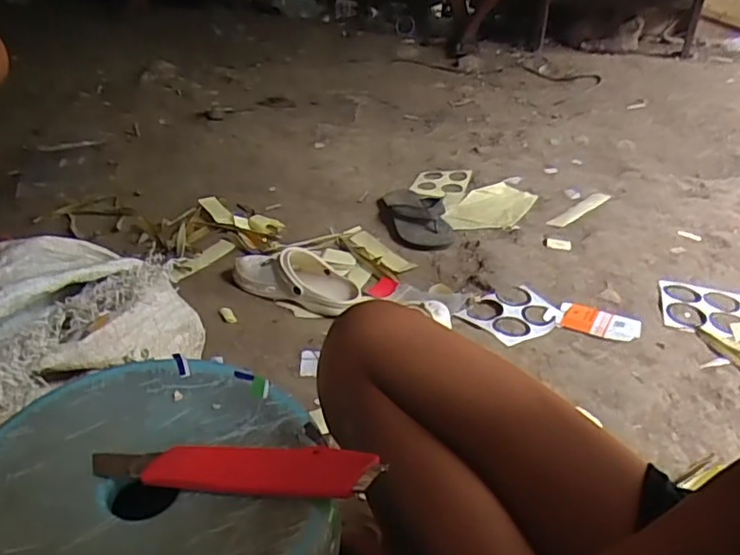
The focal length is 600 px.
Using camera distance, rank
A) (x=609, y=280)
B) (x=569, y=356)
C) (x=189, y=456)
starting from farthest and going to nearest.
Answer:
1. (x=609, y=280)
2. (x=569, y=356)
3. (x=189, y=456)

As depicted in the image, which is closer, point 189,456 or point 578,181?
point 189,456

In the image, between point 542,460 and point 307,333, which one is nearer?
point 542,460

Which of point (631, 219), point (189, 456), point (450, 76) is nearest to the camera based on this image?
point (189, 456)

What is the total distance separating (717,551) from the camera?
1.094ft

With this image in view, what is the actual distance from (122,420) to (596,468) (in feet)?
1.075

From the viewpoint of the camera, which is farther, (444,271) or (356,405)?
(444,271)

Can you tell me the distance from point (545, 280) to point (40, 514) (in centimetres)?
88.7

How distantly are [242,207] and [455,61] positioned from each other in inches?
56.03

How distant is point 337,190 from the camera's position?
1.426 m

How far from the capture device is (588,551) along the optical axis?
398 mm

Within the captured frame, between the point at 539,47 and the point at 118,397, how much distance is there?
252.0 centimetres

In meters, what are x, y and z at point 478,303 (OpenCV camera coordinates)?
(0.179, 0.043, 1.009)

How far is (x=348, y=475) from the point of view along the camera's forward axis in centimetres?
34.5

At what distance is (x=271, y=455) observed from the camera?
0.357 m

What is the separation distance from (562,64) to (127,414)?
229.8cm

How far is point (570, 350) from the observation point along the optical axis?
2.933ft

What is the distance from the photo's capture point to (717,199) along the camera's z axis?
131.3 cm

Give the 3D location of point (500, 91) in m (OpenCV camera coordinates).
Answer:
(0.463, -0.663, 2.161)

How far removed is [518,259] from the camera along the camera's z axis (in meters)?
1.115

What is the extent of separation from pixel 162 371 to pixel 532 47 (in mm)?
2518

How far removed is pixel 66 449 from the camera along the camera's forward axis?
361 millimetres

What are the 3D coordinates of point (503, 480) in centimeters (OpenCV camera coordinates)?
(9.4, 14.4, 43.2)
